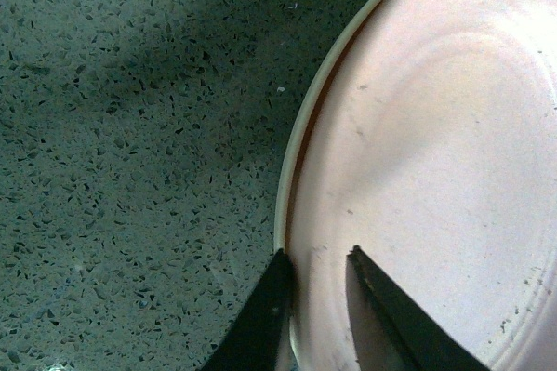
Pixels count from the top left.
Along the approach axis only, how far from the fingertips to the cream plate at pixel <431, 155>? 4.8 centimetres
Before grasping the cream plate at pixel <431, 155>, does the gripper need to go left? no
